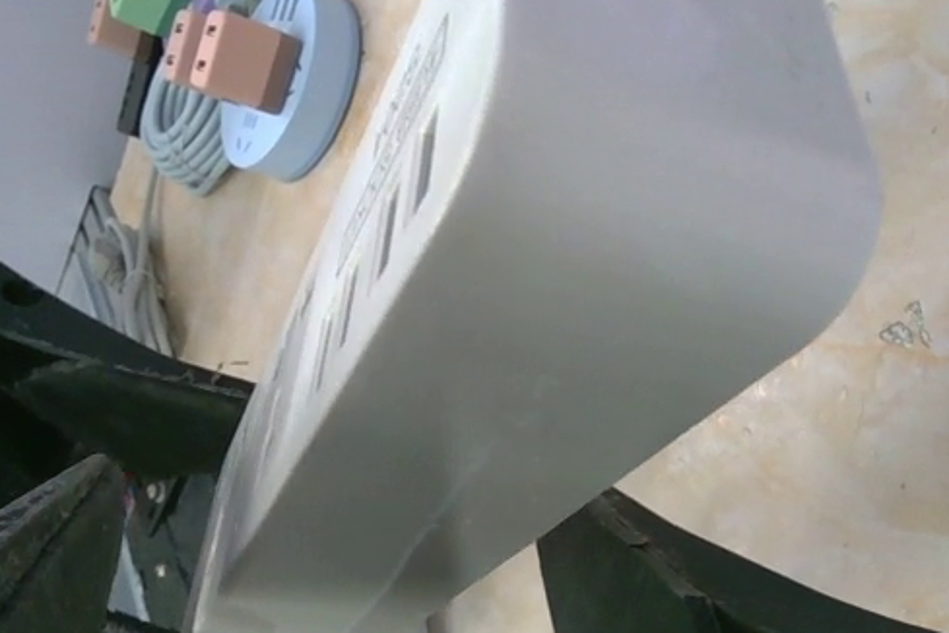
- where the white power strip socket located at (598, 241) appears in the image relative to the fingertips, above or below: above
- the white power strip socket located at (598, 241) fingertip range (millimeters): 96
